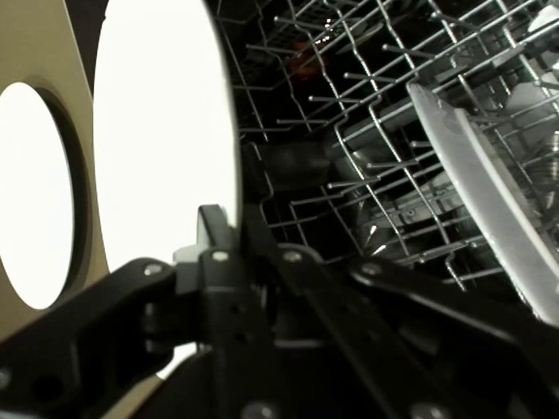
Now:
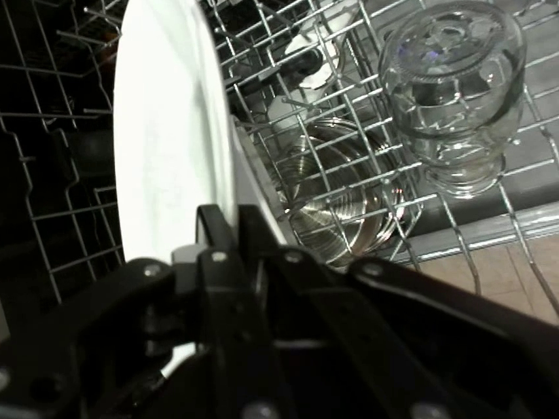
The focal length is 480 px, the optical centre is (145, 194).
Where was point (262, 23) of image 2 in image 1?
[491, 1]
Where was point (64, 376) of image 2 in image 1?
on the gripper
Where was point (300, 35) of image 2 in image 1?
[550, 5]
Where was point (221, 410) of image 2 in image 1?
on the gripper
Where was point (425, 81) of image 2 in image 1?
out of view
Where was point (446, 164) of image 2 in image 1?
out of view
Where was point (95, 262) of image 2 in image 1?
hidden
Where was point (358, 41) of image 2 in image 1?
out of view
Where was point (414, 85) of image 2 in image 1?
out of view
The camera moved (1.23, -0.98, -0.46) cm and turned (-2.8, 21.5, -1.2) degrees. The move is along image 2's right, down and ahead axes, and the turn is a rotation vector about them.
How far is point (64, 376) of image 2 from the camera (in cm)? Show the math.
Same point in image 1: it moves with the camera, so can't triangulate
Estimated depth ≈ 8.8 cm
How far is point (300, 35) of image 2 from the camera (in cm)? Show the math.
Same point in image 1: (550, 5)
Lens distortion: small
Corrected for the turn = (550, 5) rotated by (2.8, -21.5, 1.2) degrees = (314, 23)
Parallax in x = 314 − 300 = 14 px
Pixels from centre = 314 − 145 = 169 px
Depth = (focal length × move right − pixels from centre × move ahead) ÷ parallax = (480 × 1.23 − 169 × (-0.46)) ÷ 14 = (590.4 − (-77.74)) ÷ 14 = 668.14 ÷ 14 = 47.7 cm
